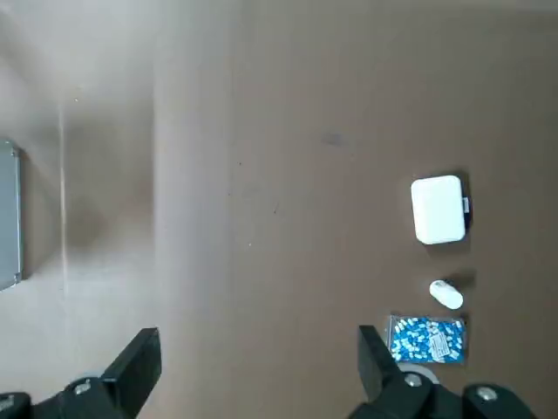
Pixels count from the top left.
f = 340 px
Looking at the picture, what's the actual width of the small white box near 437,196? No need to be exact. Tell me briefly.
Measured across, the small white box near 437,196 comes to 0.08 metres.

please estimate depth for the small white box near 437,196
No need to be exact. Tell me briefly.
Along the camera's viewing axis, the small white box near 437,196 is 0.54 metres out.

